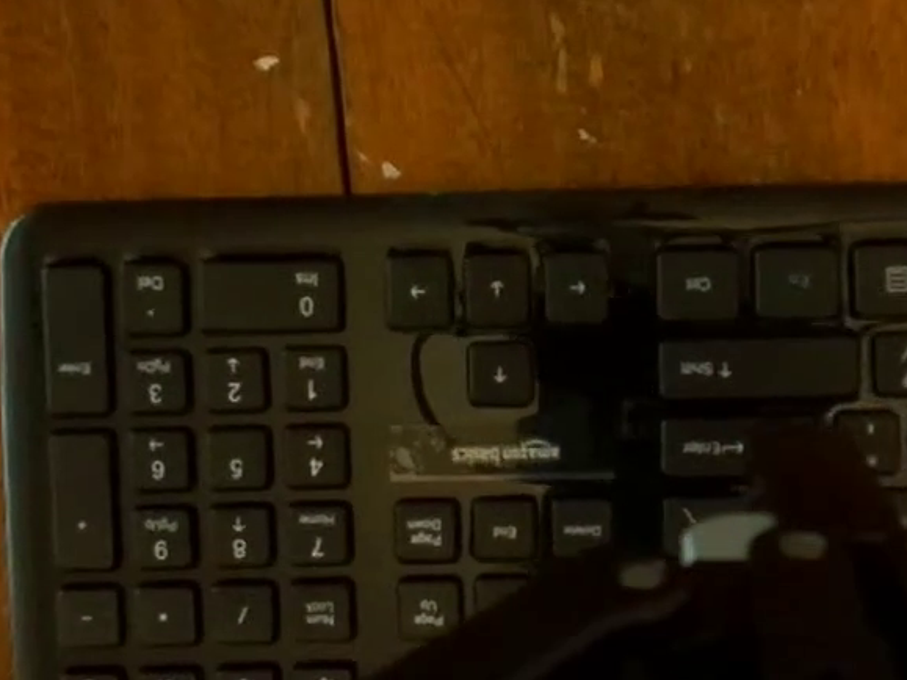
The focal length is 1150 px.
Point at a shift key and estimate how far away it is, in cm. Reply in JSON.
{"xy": [769, 367], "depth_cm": 27.6}
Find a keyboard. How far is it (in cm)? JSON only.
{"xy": [359, 401], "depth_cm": 28.0}
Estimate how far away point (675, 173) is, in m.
0.29
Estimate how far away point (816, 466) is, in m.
0.15
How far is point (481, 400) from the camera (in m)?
0.28
